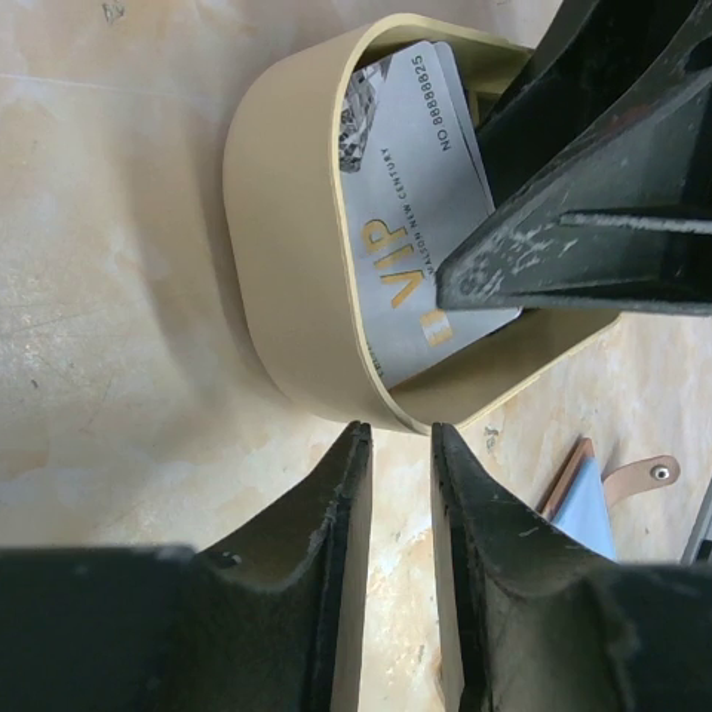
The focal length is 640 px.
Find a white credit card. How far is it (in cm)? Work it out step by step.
Position in the image: (414, 177)
Opposite edges: (378, 62), (449, 353)
Apparent size = sqrt((449 - 378)^2 + (353 - 62)^2) = 300 px
Actual size: about 8.2 cm
Depth = focal length * actual size / apparent size = 640 * 8.2 / 300 = 17.5 cm
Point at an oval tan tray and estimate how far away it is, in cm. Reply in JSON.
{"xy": [282, 186], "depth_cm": 13.3}
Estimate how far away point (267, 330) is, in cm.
15.0
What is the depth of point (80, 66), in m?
0.129
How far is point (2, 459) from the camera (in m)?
0.120
